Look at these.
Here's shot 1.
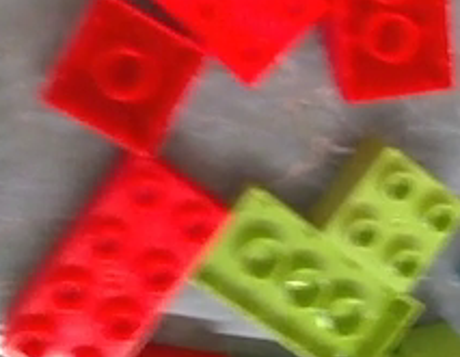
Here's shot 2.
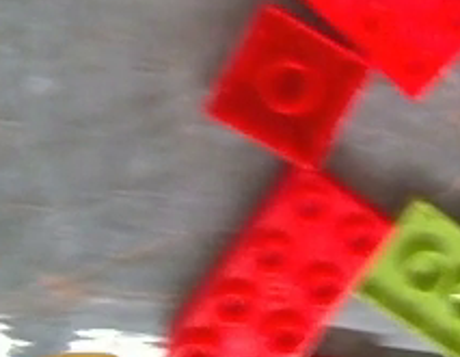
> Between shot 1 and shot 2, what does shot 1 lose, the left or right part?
left
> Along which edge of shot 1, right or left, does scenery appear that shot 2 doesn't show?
right
